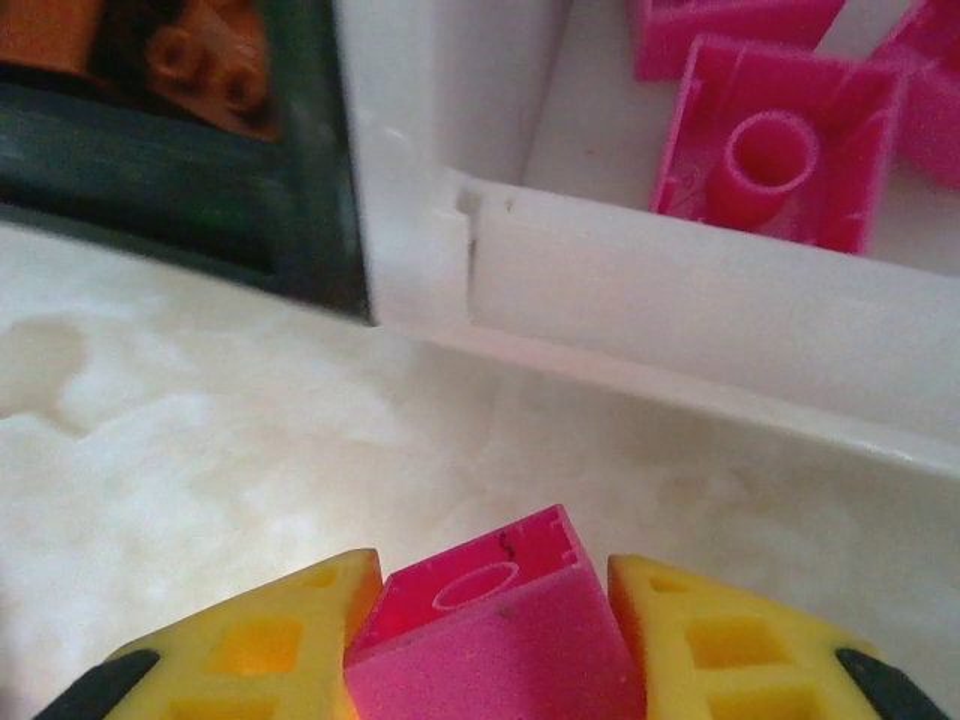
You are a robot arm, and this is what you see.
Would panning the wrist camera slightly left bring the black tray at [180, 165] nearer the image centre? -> yes
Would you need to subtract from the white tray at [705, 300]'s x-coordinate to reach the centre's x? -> yes
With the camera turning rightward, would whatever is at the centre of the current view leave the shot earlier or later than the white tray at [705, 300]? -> earlier
